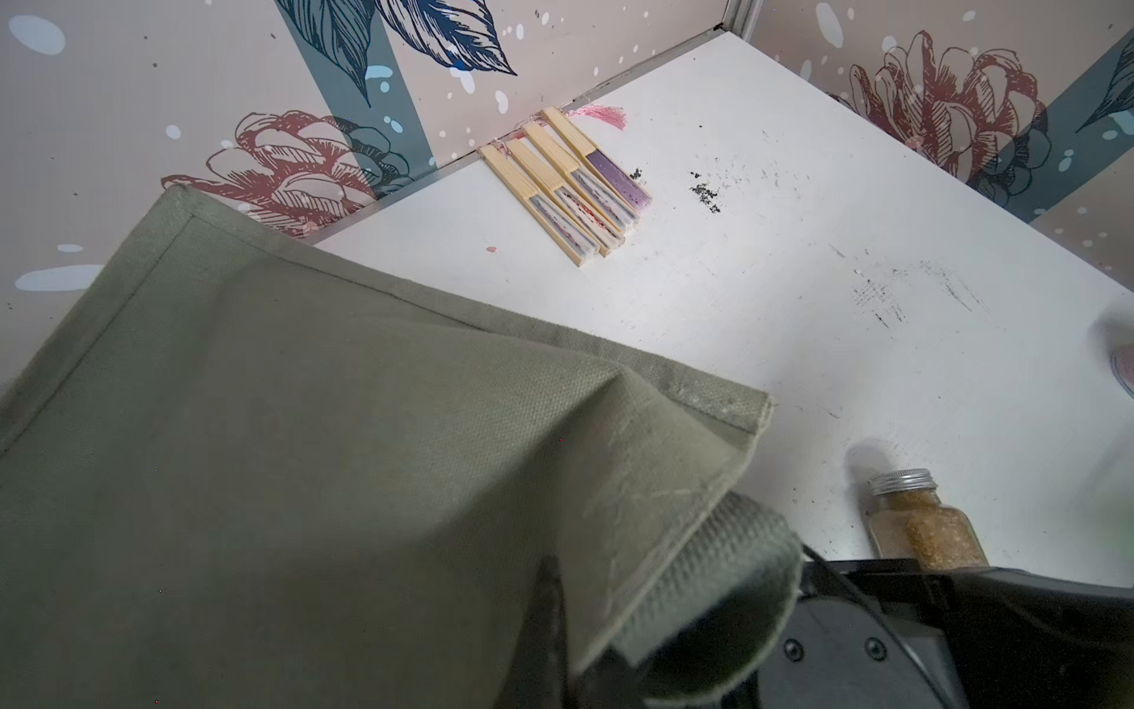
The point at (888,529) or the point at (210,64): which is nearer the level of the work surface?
the point at (888,529)
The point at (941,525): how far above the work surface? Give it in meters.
~0.050 m
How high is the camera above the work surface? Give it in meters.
~0.357 m
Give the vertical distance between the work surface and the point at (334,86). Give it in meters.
~0.107 m
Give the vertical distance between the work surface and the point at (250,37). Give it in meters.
~0.162 m
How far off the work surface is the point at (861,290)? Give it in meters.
~0.000 m
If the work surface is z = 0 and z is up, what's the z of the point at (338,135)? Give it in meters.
~0.064 m
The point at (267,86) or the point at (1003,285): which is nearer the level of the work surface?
the point at (1003,285)
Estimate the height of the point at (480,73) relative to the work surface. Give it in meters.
~0.063 m
